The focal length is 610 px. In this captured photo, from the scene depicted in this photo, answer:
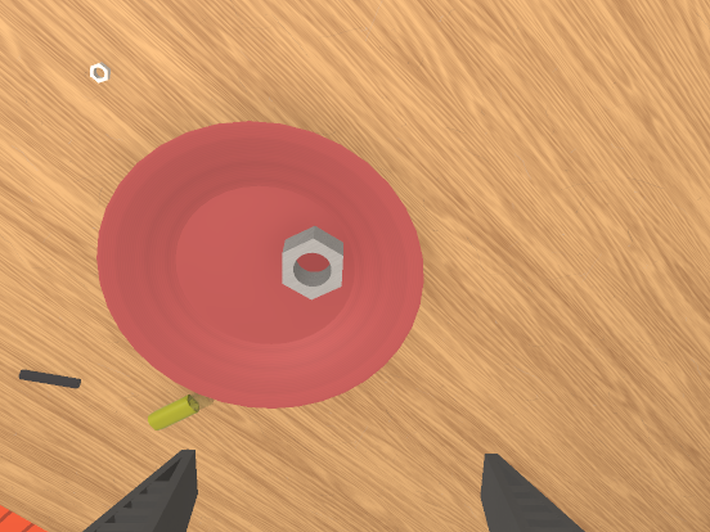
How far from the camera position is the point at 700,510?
529mm

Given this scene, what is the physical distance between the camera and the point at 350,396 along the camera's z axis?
466 millimetres

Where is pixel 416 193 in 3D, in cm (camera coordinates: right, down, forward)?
(4.0, -4.7, 39.1)

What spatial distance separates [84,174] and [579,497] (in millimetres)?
467

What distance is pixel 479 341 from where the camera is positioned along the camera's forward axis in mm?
444

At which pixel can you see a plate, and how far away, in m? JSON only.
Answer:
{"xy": [225, 260], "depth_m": 0.407}

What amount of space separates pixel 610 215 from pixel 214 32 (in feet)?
0.896

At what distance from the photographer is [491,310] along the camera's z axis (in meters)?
0.432

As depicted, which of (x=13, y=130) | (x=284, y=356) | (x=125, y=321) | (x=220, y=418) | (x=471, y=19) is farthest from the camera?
(x=220, y=418)

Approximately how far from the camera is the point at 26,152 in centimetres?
37.7

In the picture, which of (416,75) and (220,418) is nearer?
(416,75)

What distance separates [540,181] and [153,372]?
30.8 centimetres

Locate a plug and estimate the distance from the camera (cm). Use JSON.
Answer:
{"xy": [178, 410], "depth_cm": 45.7}

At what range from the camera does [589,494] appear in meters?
0.518

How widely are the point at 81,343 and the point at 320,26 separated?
0.281 m

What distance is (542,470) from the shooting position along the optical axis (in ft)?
1.656

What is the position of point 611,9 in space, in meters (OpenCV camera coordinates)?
(0.145, -0.145, 0.342)

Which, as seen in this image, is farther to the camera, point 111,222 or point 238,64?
point 111,222

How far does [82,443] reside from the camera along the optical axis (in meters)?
0.486

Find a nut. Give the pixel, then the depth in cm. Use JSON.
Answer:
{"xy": [310, 279], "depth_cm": 40.2}
